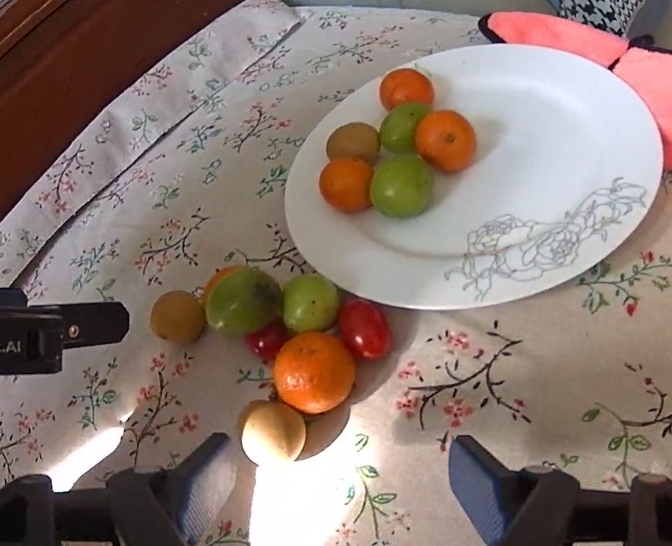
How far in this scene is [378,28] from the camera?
42.3cm

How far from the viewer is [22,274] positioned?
391 mm

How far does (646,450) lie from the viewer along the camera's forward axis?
16.1cm

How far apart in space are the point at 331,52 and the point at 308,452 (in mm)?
340

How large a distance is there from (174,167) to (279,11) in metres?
0.207

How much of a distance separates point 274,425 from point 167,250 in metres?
0.166

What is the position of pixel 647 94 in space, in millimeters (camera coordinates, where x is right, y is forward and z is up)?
(169, 237, 102)

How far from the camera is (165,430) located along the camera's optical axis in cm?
24.1

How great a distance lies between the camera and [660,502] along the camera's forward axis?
0.224 ft

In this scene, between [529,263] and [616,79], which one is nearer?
[529,263]

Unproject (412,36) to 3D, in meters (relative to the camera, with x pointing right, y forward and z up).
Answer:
(0.062, 0.399, 0.197)

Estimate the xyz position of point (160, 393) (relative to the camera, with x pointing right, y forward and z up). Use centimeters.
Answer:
(-9.1, 25.6, -6.1)

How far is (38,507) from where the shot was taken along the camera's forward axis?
0.067 m

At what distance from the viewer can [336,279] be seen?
243 mm

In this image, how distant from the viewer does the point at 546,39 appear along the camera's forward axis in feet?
0.985

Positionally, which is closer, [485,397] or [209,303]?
[485,397]

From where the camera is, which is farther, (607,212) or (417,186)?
(417,186)

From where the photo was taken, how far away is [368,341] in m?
0.214

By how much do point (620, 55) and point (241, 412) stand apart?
0.292m

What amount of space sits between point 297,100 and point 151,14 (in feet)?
0.641

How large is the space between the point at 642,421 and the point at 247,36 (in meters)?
0.457

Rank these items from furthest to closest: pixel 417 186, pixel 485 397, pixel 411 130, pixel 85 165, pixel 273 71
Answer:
pixel 273 71
pixel 85 165
pixel 411 130
pixel 417 186
pixel 485 397

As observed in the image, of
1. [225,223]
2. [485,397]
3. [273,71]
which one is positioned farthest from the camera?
[273,71]
